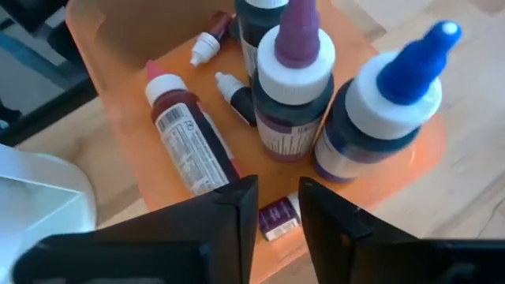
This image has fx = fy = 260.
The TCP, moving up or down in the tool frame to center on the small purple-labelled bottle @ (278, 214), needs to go 3.6 centimeters down.
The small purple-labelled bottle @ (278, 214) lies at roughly 14.9 centimeters from the camera.
